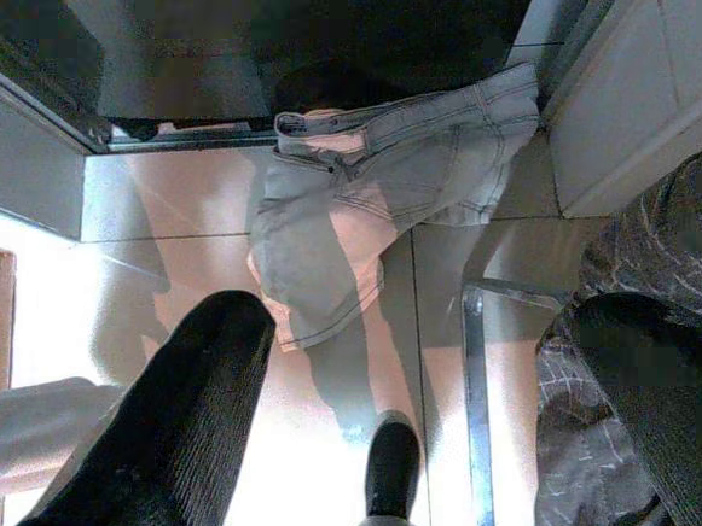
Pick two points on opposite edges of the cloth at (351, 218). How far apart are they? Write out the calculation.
True span ~ 33.2 cm
Endpoints: (251, 239), (504, 187)
Span in the image = sqrt((504 - 251)**2 + (239 - 187)**2) = 258 px
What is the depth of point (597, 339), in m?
0.095
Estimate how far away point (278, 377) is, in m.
0.649
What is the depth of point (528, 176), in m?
0.666
